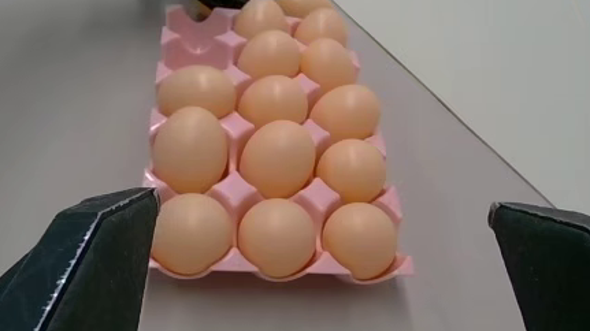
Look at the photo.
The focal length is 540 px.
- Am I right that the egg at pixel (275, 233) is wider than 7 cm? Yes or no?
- no
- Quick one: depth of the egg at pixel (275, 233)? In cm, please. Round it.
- 25 cm
